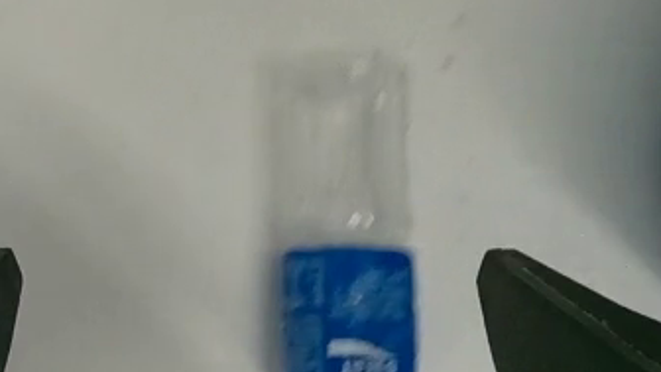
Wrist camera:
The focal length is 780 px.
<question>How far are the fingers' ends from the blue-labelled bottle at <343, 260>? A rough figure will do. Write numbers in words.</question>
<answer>two hundred three millimetres</answer>
